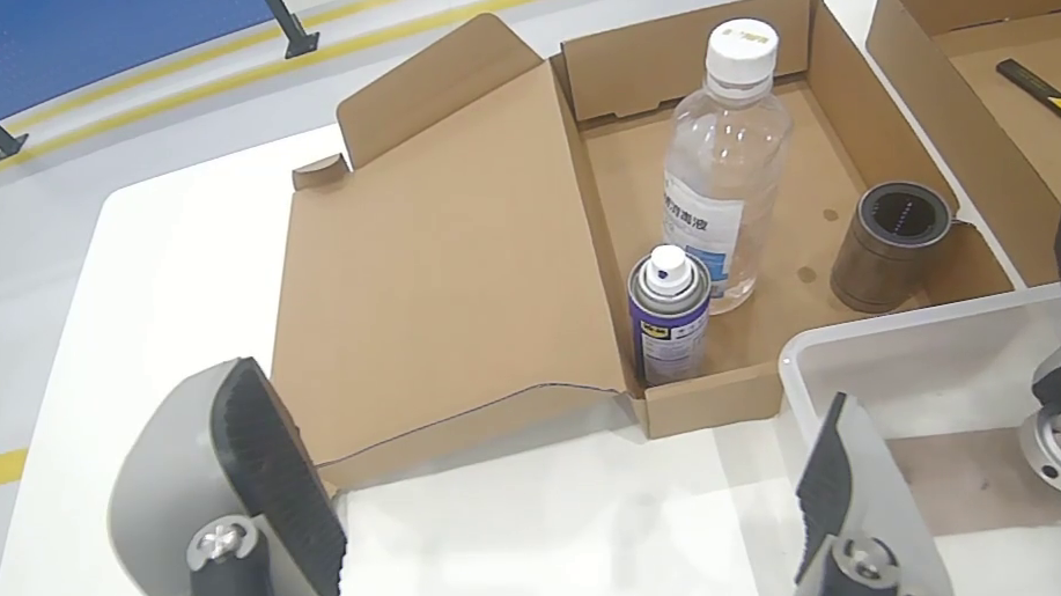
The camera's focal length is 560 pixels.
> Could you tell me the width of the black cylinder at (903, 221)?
It's about 49 millimeters across.
